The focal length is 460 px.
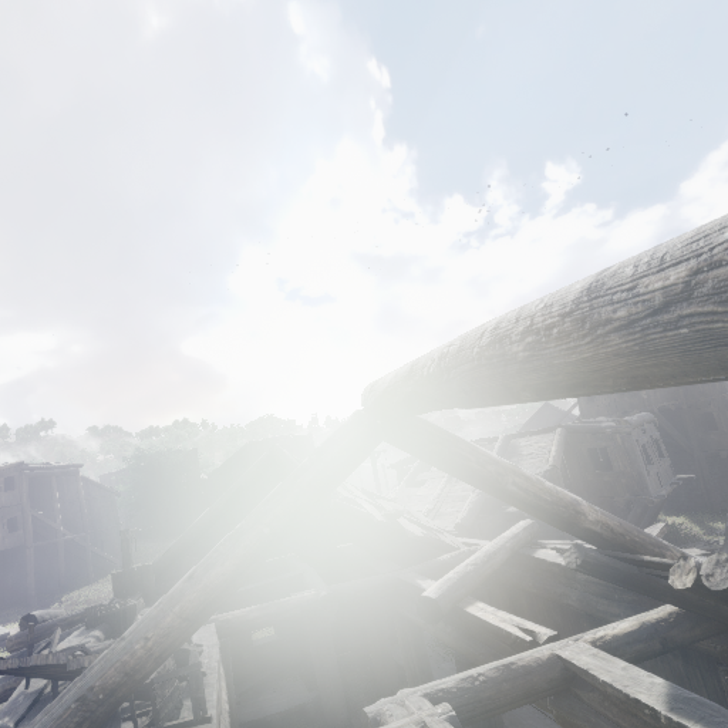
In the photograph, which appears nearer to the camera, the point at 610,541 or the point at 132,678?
the point at 132,678

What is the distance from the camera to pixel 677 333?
4.26 ft

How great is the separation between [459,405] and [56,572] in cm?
4179

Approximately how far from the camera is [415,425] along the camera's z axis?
4.77 m

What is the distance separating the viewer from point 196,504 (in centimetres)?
5638

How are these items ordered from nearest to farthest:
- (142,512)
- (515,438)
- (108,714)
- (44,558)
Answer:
(108,714) < (515,438) < (44,558) < (142,512)

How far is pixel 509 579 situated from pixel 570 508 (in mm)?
5503

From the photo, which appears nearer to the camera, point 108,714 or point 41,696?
point 108,714

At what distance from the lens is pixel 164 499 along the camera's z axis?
50.2m

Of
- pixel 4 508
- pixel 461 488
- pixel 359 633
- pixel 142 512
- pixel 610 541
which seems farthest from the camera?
pixel 142 512

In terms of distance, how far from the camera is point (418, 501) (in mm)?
19985

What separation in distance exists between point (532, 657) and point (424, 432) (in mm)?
2756

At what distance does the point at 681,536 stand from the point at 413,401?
22.8m

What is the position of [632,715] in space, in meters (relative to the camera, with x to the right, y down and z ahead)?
(2.37, 3.14, 4.05)

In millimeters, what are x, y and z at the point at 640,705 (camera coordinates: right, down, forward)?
(2371, 2965, 3946)

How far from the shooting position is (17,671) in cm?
442

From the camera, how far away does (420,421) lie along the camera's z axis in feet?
15.9

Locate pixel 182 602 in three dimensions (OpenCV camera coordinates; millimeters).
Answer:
(-1586, 2091, 3735)

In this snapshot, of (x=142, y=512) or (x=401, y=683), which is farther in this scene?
(x=142, y=512)

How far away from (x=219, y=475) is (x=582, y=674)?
50064 mm

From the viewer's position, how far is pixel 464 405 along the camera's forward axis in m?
2.75

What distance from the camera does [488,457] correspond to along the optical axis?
5.00 meters

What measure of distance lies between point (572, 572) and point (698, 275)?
8.42 m
